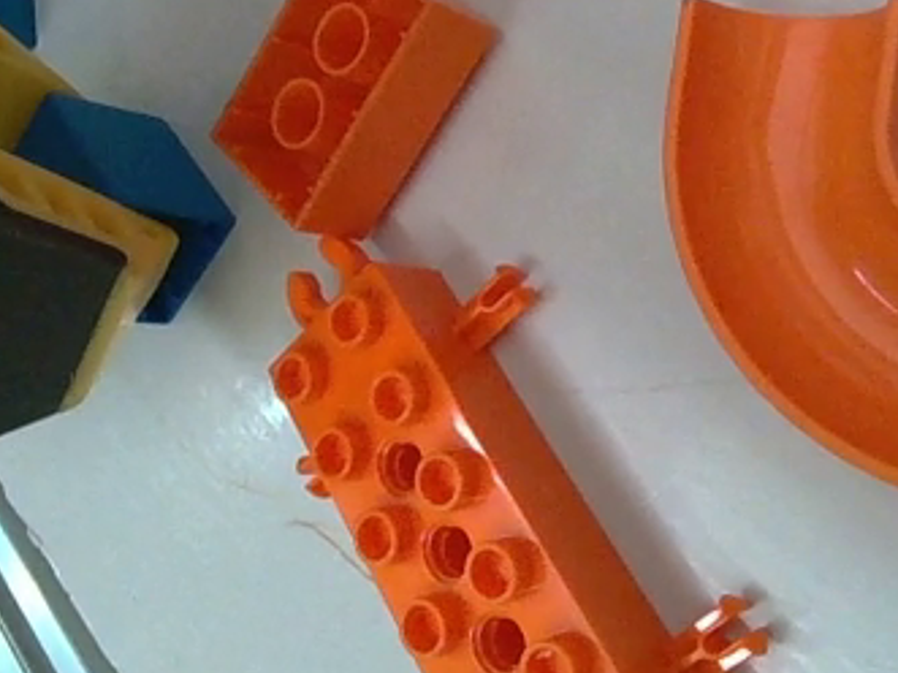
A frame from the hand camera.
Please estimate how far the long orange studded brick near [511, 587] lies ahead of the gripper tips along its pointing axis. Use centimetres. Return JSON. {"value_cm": 4.6}
